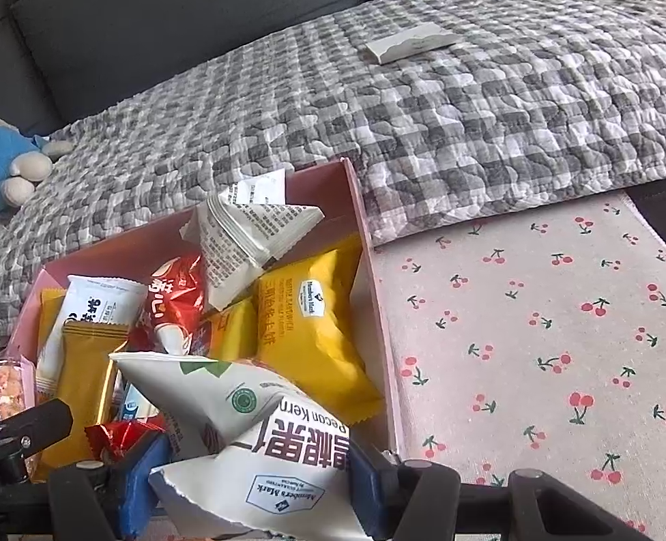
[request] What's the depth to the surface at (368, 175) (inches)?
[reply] roughly 13.6 in
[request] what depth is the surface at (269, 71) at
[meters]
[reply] roughly 0.554 m
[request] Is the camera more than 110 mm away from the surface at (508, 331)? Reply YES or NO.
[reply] YES
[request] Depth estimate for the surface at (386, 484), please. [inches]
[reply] roughly 3.8 in
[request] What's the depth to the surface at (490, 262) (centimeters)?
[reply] roughly 31.1 cm
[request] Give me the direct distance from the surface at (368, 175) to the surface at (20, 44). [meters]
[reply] roughly 0.802 m
